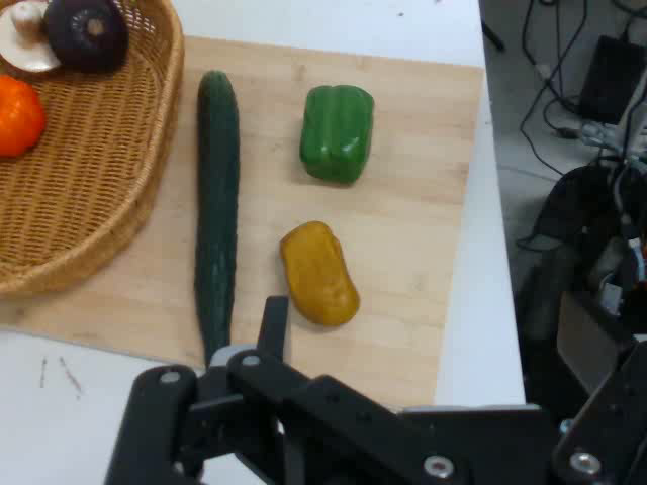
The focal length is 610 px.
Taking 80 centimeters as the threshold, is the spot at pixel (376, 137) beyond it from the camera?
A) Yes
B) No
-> B
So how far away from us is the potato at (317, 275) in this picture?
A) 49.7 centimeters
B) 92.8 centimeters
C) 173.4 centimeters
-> A
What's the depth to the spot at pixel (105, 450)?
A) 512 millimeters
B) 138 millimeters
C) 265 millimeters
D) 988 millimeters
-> A
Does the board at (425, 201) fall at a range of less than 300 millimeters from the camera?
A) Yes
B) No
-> B
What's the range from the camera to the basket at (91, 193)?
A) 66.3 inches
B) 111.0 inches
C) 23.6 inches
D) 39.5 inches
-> C
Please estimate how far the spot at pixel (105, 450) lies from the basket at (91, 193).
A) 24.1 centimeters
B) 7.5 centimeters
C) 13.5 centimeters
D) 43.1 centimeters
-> A
